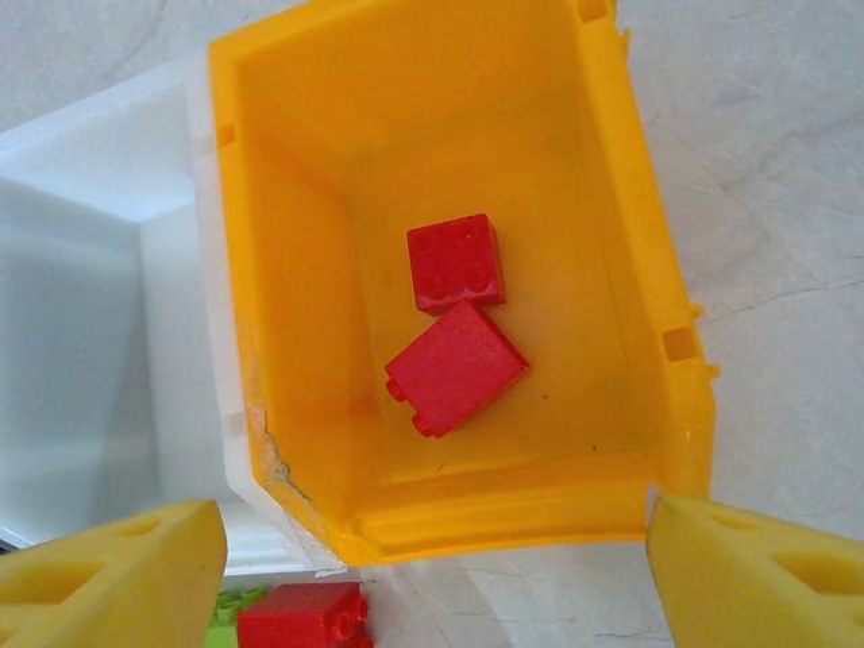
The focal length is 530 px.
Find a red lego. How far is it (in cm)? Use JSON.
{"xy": [307, 614], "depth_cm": 19.5}
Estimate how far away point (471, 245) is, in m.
0.194
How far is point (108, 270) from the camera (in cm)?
25.1
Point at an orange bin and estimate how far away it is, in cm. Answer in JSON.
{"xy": [375, 120], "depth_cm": 21.2}
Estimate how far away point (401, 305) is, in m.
0.222
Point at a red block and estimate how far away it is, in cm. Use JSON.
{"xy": [454, 370], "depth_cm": 18.1}
